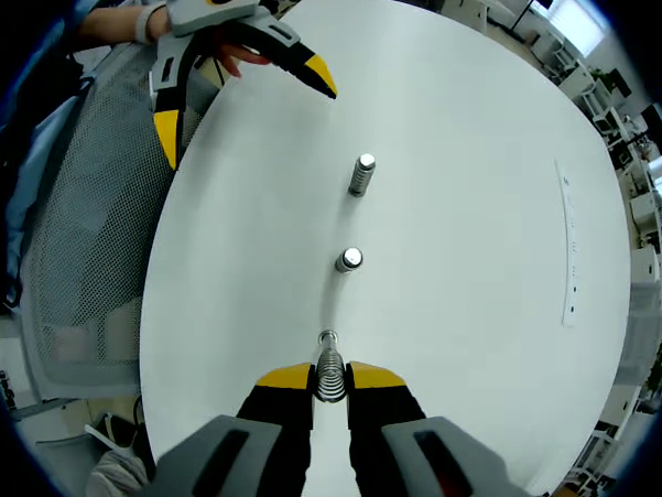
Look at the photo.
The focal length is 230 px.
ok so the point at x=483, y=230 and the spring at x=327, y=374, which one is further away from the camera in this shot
the point at x=483, y=230
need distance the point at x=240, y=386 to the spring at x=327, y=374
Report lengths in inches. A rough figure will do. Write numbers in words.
six inches
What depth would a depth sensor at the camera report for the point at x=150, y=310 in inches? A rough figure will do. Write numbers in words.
eight inches
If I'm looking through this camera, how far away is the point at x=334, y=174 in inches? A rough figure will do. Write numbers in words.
nine inches
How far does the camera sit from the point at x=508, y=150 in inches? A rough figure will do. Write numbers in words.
ten inches
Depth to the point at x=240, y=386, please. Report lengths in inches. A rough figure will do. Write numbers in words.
eight inches
